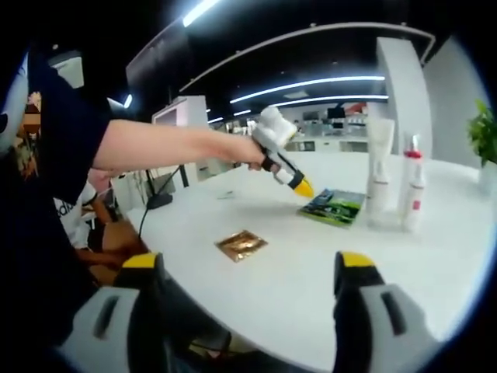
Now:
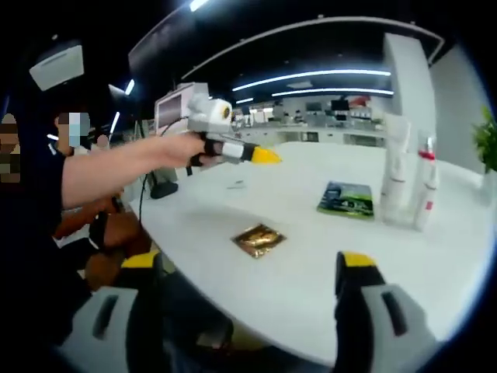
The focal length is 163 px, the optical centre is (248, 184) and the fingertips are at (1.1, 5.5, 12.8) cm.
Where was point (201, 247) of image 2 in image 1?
[189, 251]
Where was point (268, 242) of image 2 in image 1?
[249, 247]
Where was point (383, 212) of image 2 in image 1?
[367, 216]
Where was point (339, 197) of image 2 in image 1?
[326, 203]
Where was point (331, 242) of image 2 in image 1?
[309, 247]
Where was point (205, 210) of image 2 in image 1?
[196, 219]
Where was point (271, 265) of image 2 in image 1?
[252, 269]
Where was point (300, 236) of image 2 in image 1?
[281, 241]
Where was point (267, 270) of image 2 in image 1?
[245, 273]
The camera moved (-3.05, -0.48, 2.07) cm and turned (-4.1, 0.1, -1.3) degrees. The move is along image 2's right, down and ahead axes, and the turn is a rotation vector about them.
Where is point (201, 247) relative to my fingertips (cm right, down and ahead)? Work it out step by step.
Match in image 1: (189, 251)
Lens distortion: too large to triangulate
Depth ≈ 23.4 cm
Right of the camera ≈ -7.3 cm
Down from the camera ≈ 9.9 cm
From the fingertips = (right, down, depth) − fingertips = (-7.3, 9.9, 23.4) − (1.1, 5.5, 12.8) = (-8.4, 4.4, 10.6) cm
Between the fingers? no
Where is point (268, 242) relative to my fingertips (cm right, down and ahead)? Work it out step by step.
Match in image 1: (249, 247)
Lens distortion: small
Without the rotation = (249, 247) rotated by (4.1, -0.1, 1.3) degrees = (247, 234)
Shift in x = 247 − 268 = -21 px
Pixels from centre = 247 − 248 = -1 px
Depth = (focal length × move right − pixels from centre × move ahead) / shift = (163 × (-3.05) − (-1) × 2.07) / (-21) = (-497.15 − (-2.07)) / (-21) = -495.08 / (-21) = 23.6 cm
Right of the camera ≈ 3.1 cm
Down from the camera ≈ 8.9 cm
From the fingertips = (right, down, depth) − fingertips = (3.1, 8.9, 23.6) − (1.1, 5.5, 12.8) = (2.0, 3.4, 10.8) cm
Between the fingers? no
